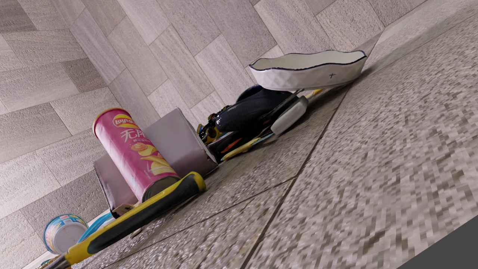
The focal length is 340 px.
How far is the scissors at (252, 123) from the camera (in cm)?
59.7
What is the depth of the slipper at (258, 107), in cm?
67.0
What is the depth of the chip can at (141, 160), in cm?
56.3
